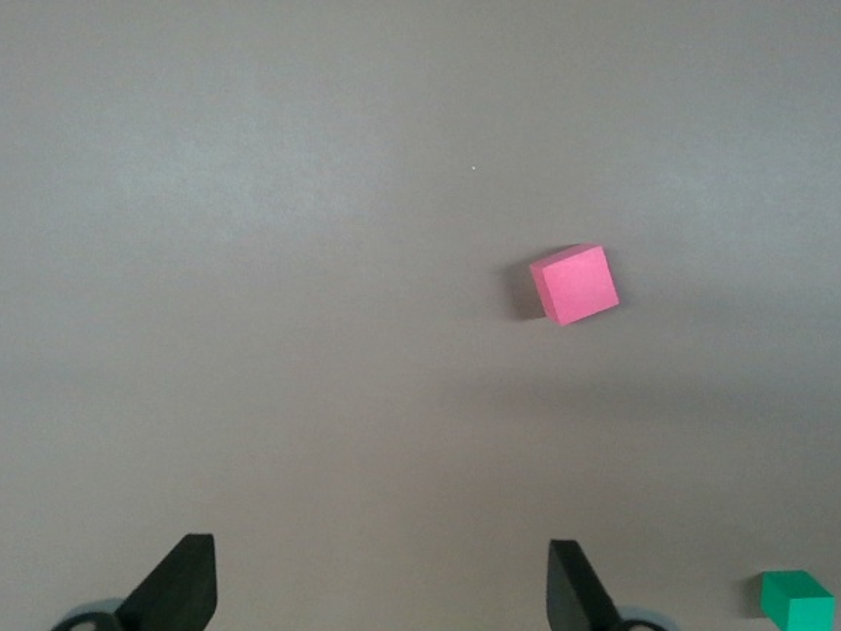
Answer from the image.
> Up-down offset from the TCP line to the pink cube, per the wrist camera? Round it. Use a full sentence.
The TCP, moving up or down in the tool frame to center on the pink cube, needs to go 0.10 metres up.
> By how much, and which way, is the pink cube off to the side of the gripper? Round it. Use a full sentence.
The side-to-side move that centers the gripper on the pink cube is 0.16 metres to the right.
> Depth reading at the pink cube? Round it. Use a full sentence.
Seen from the camera, the pink cube lies at a depth of 0.53 metres.
